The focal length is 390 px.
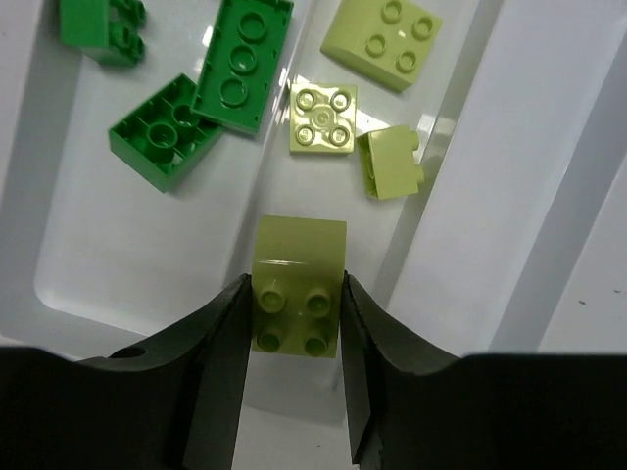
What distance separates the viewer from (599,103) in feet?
0.672

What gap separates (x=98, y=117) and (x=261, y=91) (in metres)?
0.087

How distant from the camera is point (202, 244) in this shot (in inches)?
8.26

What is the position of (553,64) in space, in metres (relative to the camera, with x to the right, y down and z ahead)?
(0.127, -0.094, 0.201)

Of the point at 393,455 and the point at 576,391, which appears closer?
the point at 576,391

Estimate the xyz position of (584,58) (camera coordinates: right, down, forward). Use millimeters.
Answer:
(143, -97, 201)

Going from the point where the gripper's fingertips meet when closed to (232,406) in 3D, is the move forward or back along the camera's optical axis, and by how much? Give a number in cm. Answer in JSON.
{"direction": "back", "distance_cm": 4.3}

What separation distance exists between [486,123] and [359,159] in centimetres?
7.2

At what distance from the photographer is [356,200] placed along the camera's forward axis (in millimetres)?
209

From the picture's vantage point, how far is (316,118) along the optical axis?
0.181m

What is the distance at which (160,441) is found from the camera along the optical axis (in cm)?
6.1

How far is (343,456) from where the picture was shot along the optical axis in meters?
0.242

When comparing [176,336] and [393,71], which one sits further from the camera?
[393,71]

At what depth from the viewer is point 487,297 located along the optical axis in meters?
0.223

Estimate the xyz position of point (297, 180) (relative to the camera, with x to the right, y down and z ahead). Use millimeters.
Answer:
(-9, -32, 206)

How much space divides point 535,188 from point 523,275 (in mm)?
50

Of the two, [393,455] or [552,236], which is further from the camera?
[552,236]

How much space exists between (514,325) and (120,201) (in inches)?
8.93

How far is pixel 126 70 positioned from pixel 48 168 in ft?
0.210

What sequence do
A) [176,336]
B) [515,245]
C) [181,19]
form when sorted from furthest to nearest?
1. [515,245]
2. [181,19]
3. [176,336]

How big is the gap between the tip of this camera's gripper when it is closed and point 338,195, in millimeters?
74

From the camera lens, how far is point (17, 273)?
0.646ft

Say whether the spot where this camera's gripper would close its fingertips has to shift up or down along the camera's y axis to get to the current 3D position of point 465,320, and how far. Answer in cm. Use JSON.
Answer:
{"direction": "down", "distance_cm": 3.1}

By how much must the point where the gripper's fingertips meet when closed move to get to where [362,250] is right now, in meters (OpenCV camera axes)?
(0.034, -0.011, 0.065)

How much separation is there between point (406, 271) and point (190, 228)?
4.80 inches

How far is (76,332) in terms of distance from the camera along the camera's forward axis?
0.203 meters

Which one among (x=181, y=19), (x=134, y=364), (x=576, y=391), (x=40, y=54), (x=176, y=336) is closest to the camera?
(x=576, y=391)
